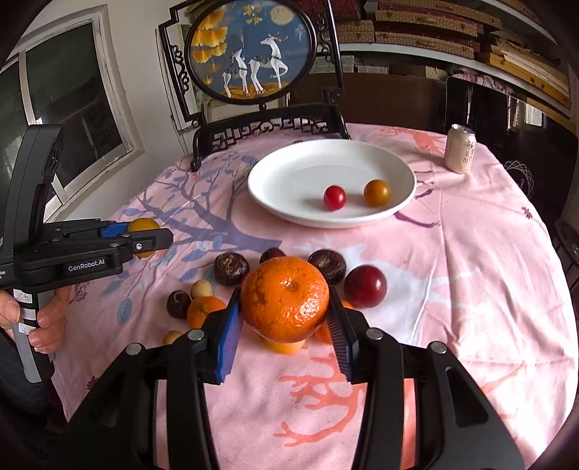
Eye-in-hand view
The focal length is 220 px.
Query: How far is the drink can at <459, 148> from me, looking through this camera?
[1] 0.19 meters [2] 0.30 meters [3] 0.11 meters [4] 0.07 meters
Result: 2
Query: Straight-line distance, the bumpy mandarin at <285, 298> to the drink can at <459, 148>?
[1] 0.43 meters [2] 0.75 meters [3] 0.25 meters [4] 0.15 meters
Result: 1
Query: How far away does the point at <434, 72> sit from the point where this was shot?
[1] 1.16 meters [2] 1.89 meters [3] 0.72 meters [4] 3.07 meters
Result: 3
